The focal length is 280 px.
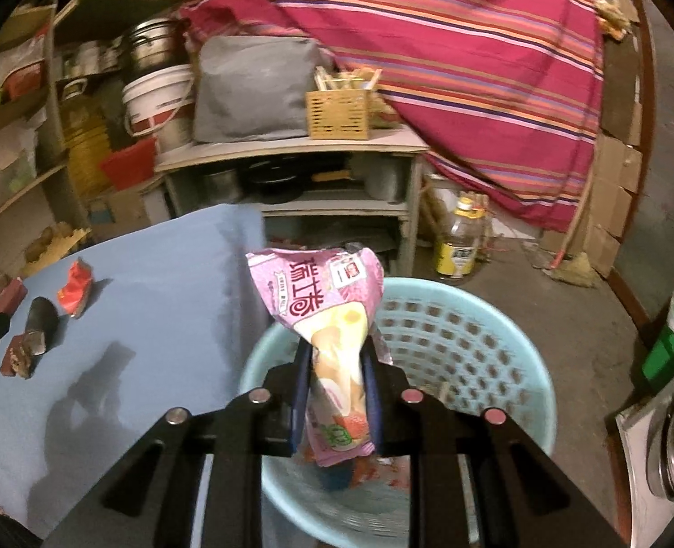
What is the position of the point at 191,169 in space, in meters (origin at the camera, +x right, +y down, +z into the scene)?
(-0.487, -0.349, 0.786)

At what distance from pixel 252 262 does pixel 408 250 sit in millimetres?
686

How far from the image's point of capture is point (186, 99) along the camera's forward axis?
763 millimetres

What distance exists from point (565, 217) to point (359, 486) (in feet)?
4.746

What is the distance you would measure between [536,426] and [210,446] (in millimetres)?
228

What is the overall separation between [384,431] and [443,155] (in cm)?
110.8

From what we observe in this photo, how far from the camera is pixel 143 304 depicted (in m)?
0.293

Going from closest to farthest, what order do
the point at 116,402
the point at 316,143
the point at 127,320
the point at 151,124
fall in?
the point at 116,402 → the point at 127,320 → the point at 316,143 → the point at 151,124

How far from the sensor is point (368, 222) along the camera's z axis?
103.7cm

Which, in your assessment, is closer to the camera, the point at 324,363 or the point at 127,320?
the point at 324,363

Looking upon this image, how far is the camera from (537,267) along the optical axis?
107.1 cm

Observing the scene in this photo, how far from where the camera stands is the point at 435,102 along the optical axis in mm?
793

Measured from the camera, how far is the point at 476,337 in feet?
0.841

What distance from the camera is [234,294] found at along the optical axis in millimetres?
307

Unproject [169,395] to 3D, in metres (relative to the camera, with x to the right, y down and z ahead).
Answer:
(-0.150, 0.110, 0.197)

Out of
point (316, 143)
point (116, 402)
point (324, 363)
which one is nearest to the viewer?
point (324, 363)

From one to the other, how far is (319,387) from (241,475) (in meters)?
0.058

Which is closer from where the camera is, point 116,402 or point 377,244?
point 116,402

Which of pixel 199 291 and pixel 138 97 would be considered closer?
pixel 199 291

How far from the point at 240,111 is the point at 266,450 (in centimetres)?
84.3

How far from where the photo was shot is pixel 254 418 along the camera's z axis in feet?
0.217

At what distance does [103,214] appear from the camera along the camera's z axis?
0.656m

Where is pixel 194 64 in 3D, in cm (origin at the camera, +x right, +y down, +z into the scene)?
(-56.3, -82.6, 74.7)
